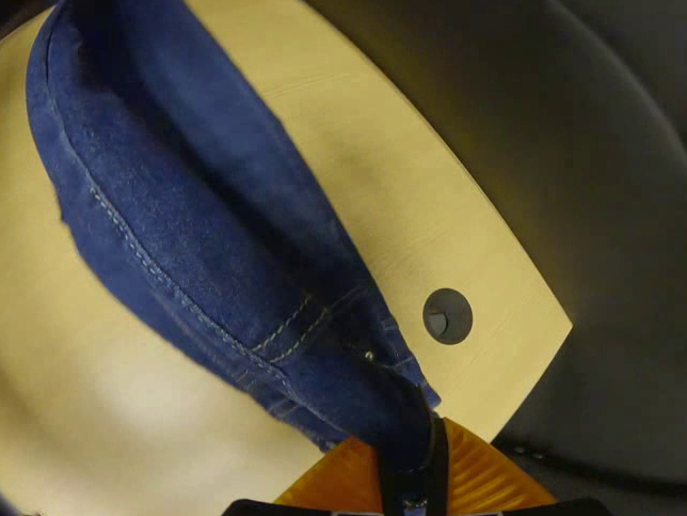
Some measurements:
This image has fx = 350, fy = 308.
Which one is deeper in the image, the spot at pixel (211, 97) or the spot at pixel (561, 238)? spot at pixel (561, 238)
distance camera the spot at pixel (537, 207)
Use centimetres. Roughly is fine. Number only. 30
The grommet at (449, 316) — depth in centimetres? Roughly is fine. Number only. 30
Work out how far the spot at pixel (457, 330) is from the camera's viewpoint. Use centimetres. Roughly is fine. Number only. 30
